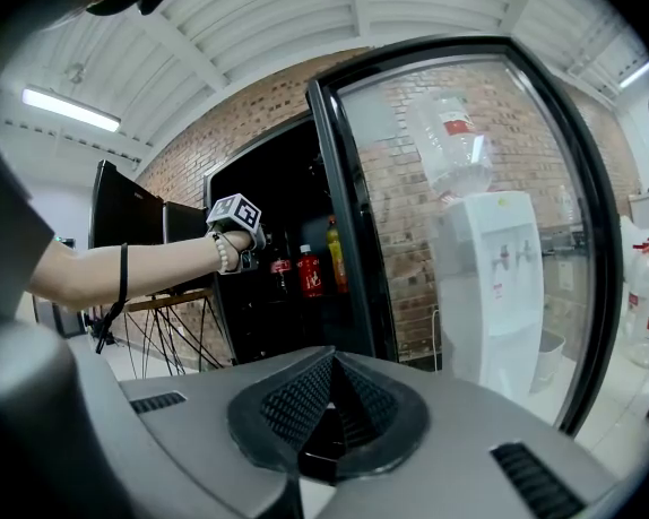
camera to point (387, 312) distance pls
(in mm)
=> Approximately 198 millimeters.
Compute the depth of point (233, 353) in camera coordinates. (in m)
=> Approximately 0.366 meters.
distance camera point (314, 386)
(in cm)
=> Approximately 8.7 centimeters.
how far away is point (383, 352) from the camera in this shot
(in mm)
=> Approximately 189 millimeters.
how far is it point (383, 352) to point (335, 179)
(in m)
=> Approximately 0.223 meters.
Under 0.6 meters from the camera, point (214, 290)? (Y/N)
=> Y.
